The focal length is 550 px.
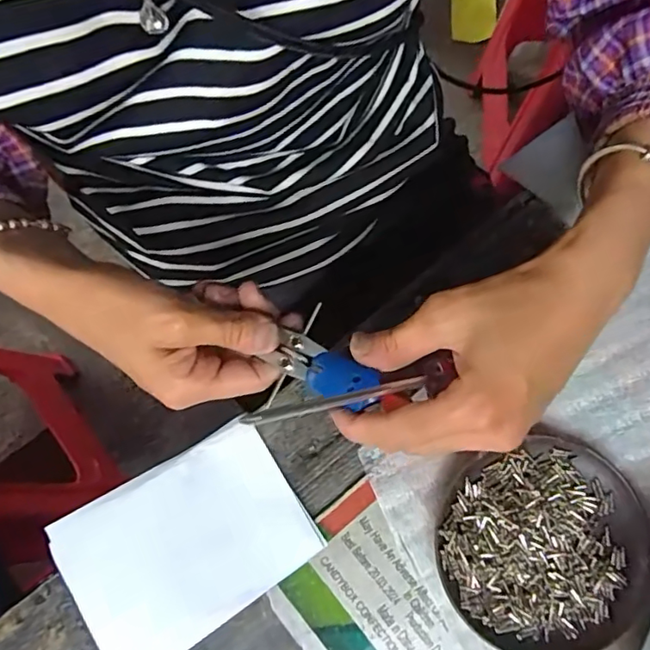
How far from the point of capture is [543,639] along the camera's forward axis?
280 mm

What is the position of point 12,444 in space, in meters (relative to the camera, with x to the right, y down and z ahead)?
(-0.538, 0.214, 0.987)

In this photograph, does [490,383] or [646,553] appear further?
[646,553]

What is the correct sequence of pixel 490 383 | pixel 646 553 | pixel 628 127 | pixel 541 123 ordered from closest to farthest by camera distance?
pixel 490 383, pixel 628 127, pixel 646 553, pixel 541 123

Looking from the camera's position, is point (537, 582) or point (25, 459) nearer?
point (537, 582)

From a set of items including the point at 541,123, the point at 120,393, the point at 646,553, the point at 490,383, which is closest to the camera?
the point at 490,383

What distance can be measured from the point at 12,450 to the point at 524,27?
115.7 centimetres

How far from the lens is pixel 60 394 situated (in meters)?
0.848

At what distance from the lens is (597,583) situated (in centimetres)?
28.8

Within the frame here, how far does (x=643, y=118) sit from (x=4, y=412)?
105.9cm

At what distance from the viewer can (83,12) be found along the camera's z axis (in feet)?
0.788

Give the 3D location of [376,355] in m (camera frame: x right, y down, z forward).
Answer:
(0.026, 0.016, 0.267)

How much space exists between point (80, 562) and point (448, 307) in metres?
0.250

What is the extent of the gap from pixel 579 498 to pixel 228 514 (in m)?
0.204

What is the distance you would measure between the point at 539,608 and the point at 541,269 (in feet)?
0.618

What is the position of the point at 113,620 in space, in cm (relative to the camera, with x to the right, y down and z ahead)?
(-11.6, 16.5, 30.3)

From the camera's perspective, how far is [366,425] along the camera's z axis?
25.5cm

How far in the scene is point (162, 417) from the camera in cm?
94.4

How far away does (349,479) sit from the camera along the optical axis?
1.062 feet

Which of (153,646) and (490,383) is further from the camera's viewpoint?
(153,646)

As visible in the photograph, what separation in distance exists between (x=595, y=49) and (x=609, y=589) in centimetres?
28.8

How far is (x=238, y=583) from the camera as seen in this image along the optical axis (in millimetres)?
308

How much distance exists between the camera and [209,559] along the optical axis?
0.312 m
